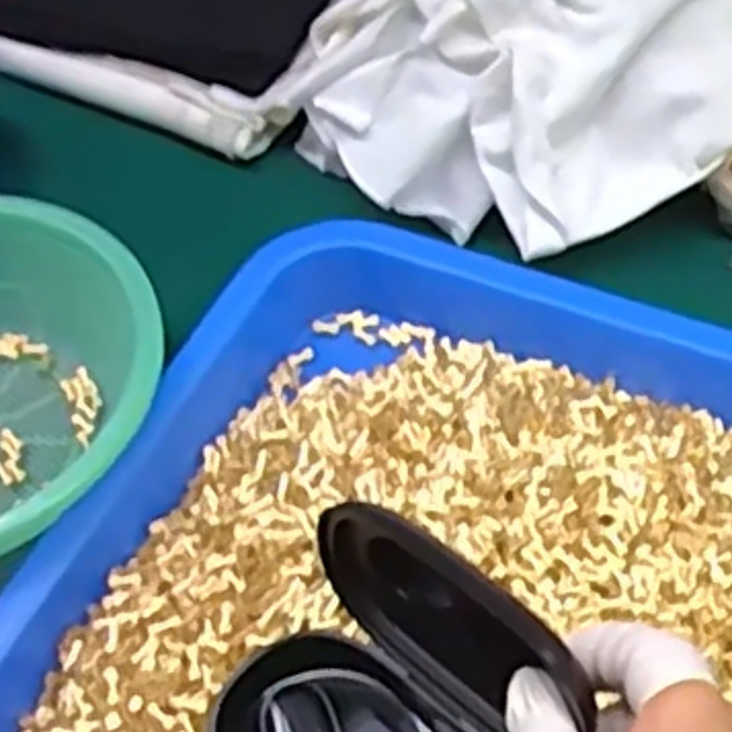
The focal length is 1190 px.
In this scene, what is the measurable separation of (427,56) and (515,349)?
13.4 centimetres

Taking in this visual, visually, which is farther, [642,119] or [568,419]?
[642,119]

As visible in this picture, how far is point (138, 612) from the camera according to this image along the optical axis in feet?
1.320

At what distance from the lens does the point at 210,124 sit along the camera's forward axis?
0.571 m

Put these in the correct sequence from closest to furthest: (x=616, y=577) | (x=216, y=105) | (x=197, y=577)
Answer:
(x=616, y=577) < (x=197, y=577) < (x=216, y=105)

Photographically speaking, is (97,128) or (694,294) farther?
(97,128)

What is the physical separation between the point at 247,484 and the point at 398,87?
0.642 feet

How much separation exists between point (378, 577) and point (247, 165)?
0.288 metres

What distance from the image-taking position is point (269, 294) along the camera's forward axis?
488 mm

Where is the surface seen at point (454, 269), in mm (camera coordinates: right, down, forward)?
(36, -39, 473)

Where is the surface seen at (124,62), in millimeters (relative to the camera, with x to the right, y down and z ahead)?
(-114, -145, 582)

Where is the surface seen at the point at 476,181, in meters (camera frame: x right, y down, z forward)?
(0.049, -0.081, 0.517)

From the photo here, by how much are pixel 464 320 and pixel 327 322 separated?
0.058m

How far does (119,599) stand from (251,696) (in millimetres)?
82

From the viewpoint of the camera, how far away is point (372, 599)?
1.121 ft

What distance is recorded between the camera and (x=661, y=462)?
1.355 ft

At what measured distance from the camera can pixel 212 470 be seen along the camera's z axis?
1.475 feet

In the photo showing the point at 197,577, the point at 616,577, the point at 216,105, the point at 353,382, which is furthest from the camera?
the point at 216,105

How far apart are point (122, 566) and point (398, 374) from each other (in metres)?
0.128

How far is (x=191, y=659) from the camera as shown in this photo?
15.32 inches

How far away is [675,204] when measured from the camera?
0.508 m

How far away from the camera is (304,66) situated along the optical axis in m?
0.563

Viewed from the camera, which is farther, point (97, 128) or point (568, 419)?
point (97, 128)
